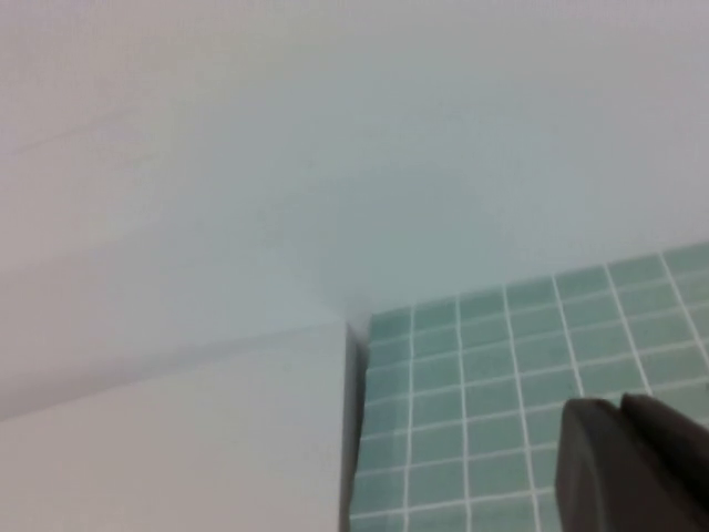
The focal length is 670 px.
Question: which is nearer, the white block at (166,442) or pixel (306,100)
Answer: pixel (306,100)

Question: I wonder if pixel (301,316) is further away from the camera than pixel (620,67). Answer yes or no.
Answer: yes

Question: Camera distance of pixel (242,377)?
Answer: 672 mm

Question: How far does the camera sit from pixel (517,100)?
Answer: 504 mm

Question: Give me the range from the camera to pixel (242,405).
Answer: 641 mm

Question: Checking: how far is pixel (242,405) from the white block at (166,442)?
Answer: 79 mm

